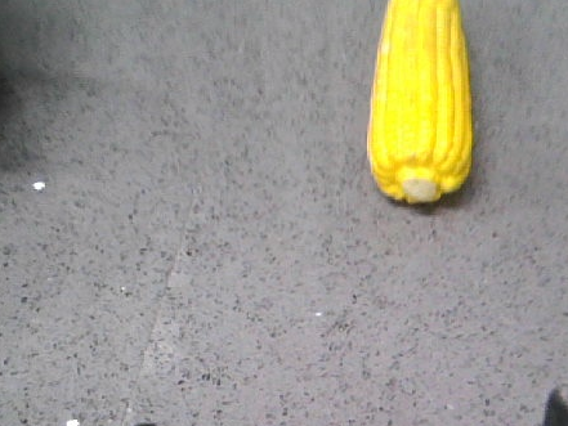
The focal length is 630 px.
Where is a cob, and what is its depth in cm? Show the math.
Pixel: (420, 94)
Edge pixels: (370, 101), (472, 101)
Size in the image = 472 - 370 = 102 px
Real size: about 5.1 cm
Distance from the camera = focal length * real size / size in the image = 630 * 5.1 / 102 = 31.5 cm
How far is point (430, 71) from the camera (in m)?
0.318
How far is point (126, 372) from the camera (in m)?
0.276
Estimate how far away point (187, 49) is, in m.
0.388
